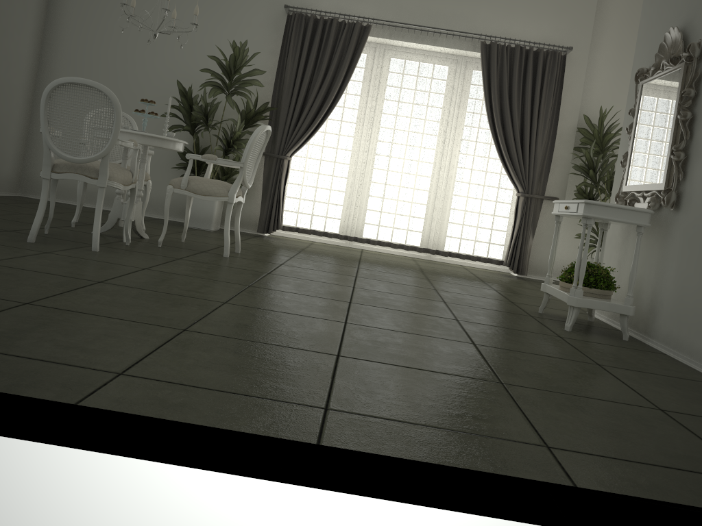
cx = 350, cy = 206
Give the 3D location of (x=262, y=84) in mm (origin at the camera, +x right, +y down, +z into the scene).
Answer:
(-1039, -1432, 7139)

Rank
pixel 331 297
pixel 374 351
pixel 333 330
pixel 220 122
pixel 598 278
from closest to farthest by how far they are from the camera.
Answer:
pixel 374 351 < pixel 333 330 < pixel 331 297 < pixel 598 278 < pixel 220 122

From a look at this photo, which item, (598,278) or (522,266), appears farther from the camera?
(522,266)

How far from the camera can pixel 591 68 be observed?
287 inches

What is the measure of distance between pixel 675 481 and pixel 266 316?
172cm

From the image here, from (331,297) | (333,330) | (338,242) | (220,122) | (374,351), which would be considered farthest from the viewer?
(338,242)

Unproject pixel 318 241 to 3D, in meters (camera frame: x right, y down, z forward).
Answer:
(-0.40, 0.43, 7.37)

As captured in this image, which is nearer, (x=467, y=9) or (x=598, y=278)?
(x=598, y=278)

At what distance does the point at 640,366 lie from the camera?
2.94 meters

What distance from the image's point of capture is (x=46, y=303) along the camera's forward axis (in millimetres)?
2347

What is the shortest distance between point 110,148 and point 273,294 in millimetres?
1479

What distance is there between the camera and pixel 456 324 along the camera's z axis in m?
3.30

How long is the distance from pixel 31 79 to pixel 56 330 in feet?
20.1

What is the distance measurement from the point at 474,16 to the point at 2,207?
537 cm

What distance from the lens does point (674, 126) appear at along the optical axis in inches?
144

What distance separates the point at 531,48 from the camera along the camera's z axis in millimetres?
6762

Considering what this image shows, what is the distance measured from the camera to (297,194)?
7.07m

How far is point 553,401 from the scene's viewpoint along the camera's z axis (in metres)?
2.11

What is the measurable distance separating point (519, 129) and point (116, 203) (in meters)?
4.38

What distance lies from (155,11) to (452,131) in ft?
12.4

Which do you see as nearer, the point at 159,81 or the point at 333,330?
the point at 333,330

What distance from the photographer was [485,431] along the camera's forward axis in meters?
1.70

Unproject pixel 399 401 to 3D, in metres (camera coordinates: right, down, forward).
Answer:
(0.15, 0.60, 1.85)
